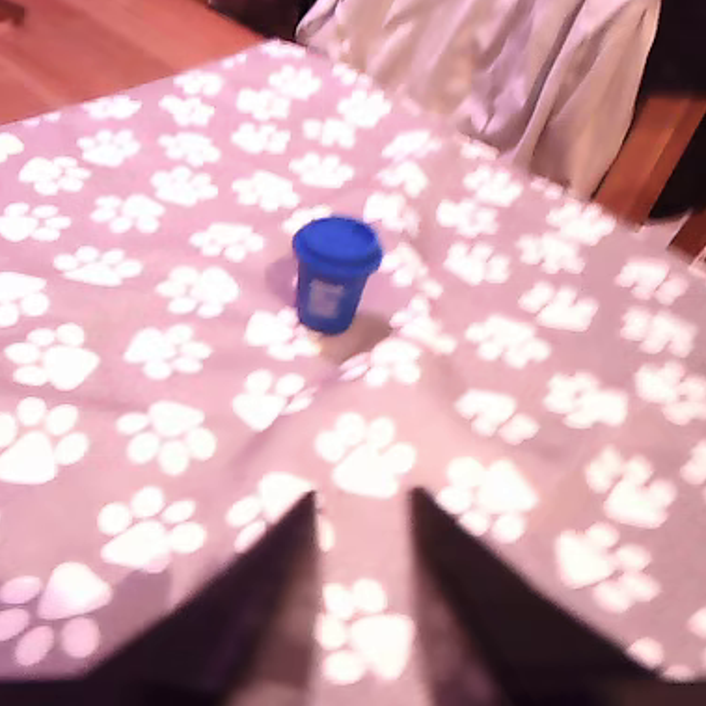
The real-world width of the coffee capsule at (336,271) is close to 3 cm.
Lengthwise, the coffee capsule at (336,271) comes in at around 5 cm.
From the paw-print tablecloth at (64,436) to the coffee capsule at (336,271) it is 11 cm.
